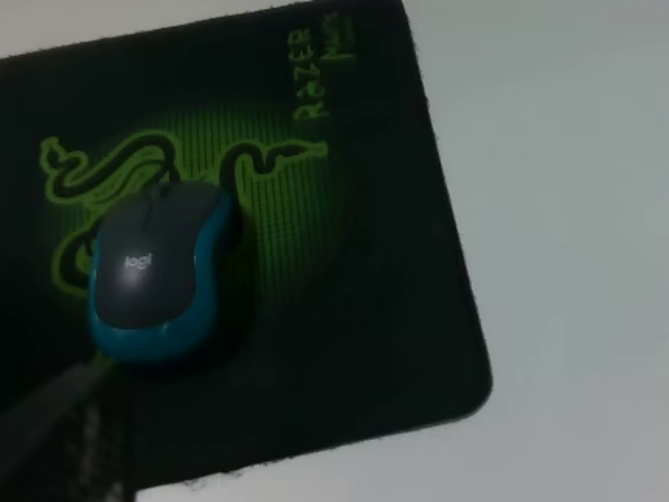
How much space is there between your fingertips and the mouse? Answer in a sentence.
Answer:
The mouse lies roughly 31.1 cm from the fingertips.
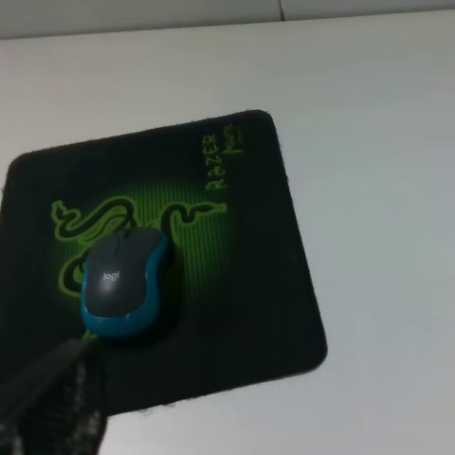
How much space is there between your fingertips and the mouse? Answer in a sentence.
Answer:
The mouse lies roughly 31.2 cm from the fingertips.
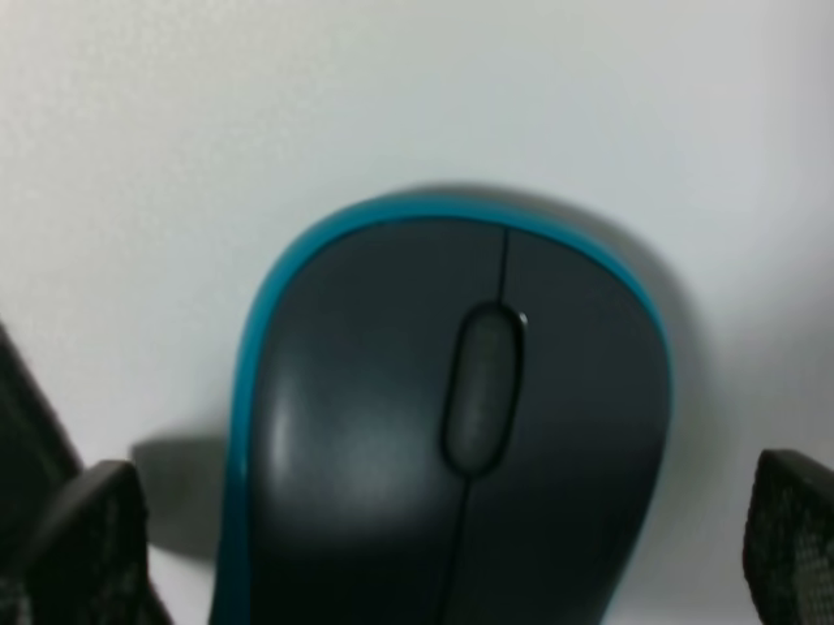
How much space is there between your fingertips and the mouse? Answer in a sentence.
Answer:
The mouse lies roughly 3.3 cm from the fingertips.
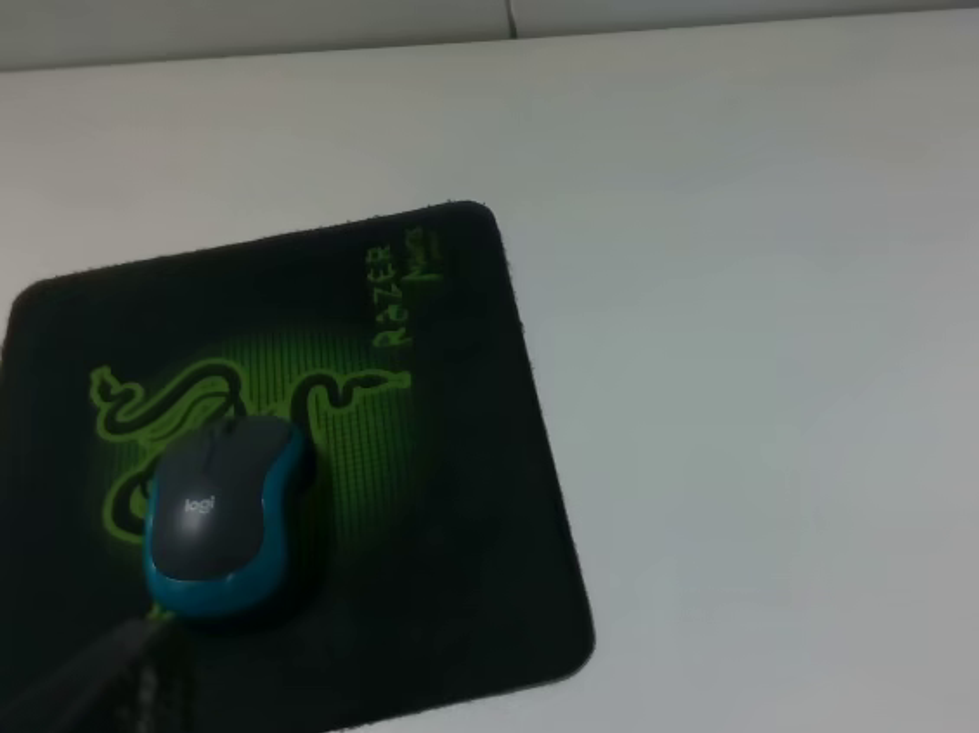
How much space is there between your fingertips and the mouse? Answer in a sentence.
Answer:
The mouse lies roughly 31.1 cm from the fingertips.
